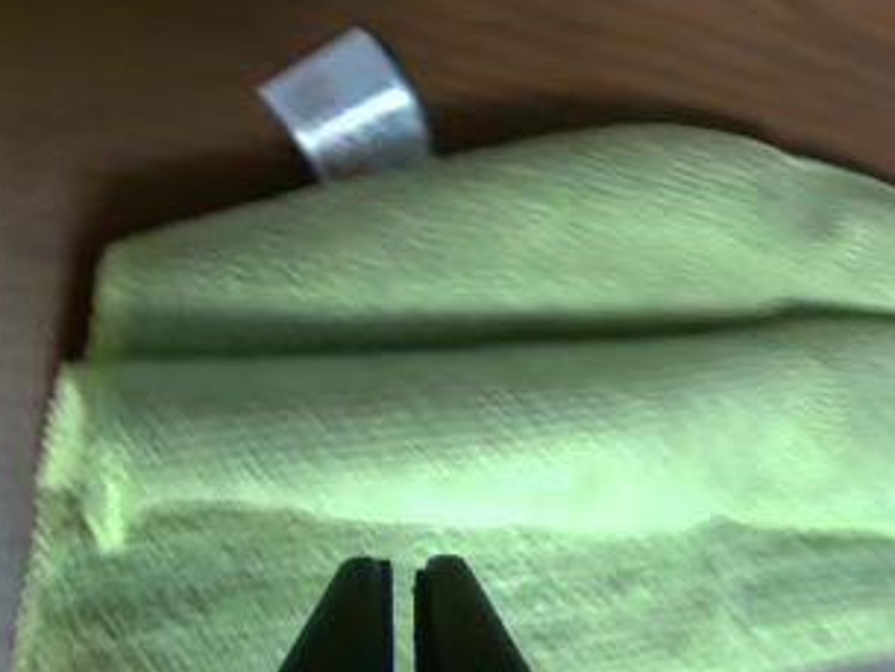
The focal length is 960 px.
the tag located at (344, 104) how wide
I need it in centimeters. Approx. 2.3cm
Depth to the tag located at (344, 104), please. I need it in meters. Approx. 0.170m
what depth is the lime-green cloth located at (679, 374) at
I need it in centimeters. Approx. 19.0cm
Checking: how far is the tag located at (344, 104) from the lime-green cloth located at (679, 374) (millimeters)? Approx. 85mm
